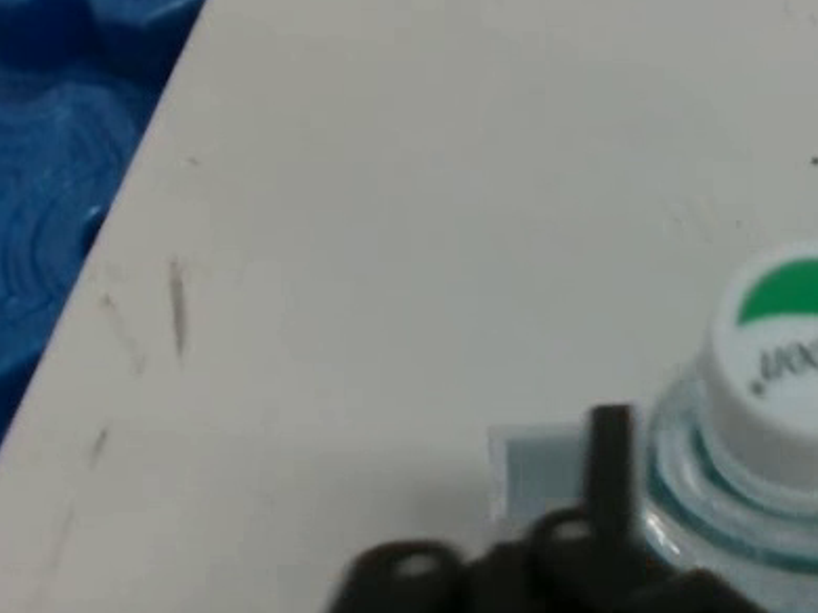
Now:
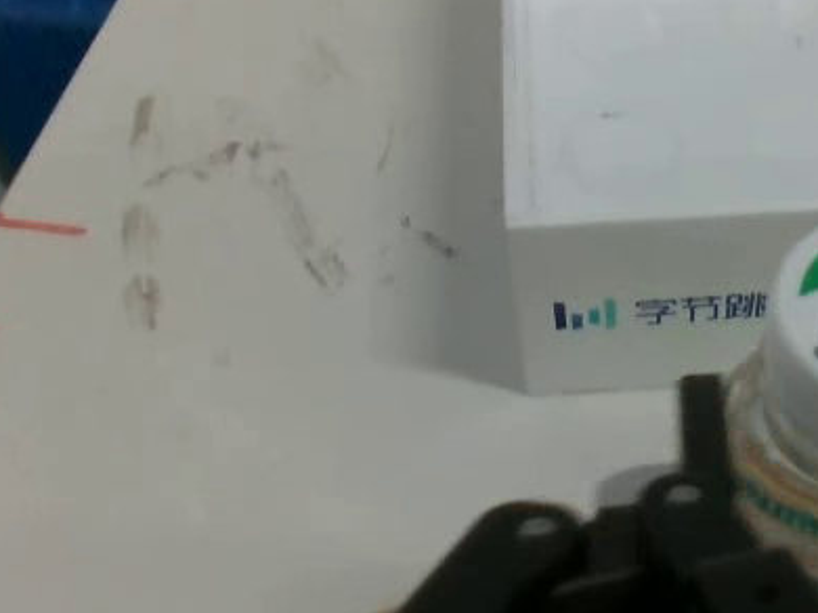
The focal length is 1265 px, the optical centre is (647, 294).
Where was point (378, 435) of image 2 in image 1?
out of view
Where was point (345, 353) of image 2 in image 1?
out of view
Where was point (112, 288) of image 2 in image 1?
out of view
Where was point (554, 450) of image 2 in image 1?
out of view
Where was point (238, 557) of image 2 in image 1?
out of view
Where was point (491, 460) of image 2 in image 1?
out of view
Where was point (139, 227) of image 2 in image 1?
out of view
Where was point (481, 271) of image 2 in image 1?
out of view
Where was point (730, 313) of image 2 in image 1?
out of view
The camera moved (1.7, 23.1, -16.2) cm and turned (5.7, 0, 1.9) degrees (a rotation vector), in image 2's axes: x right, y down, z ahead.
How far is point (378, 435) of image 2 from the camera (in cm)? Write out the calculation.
In image 1: out of view, so can't triangulate
Estimated depth ~ 38.3 cm
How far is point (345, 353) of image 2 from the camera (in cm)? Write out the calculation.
In image 1: out of view, so can't triangulate
Estimated depth ~ 40.0 cm
